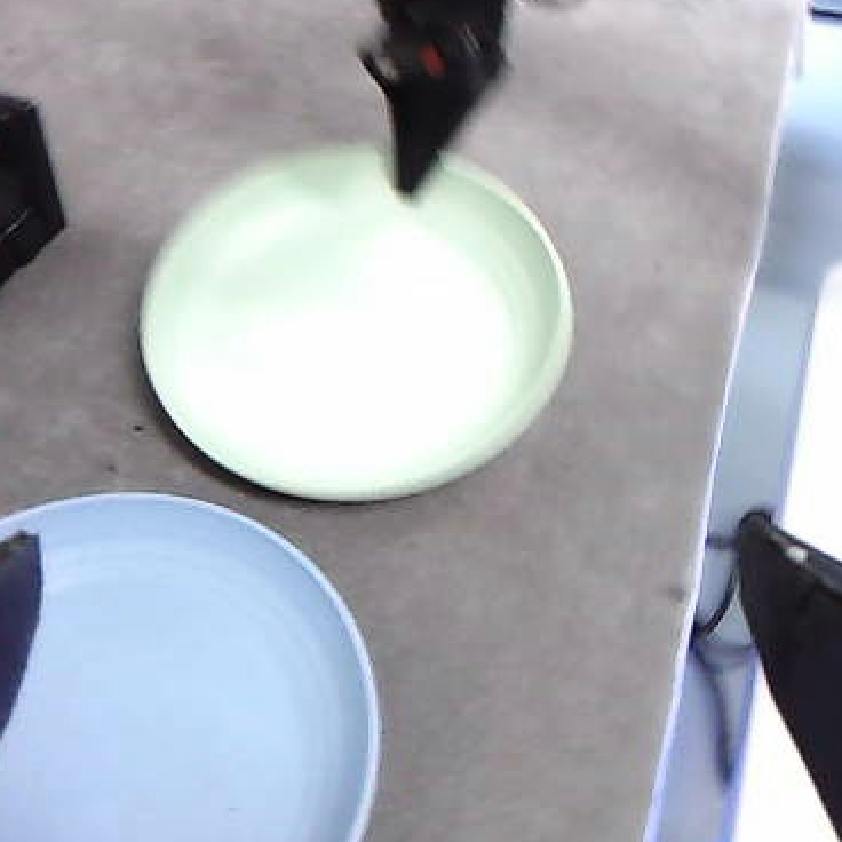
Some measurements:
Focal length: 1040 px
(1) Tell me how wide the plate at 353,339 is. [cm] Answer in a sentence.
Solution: The plate at 353,339 is approximately 21.1 centimetres in width.
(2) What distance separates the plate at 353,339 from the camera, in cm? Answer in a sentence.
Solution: Relative to the camera, the plate at 353,339 sits at a depth of 52.3 centimetres.
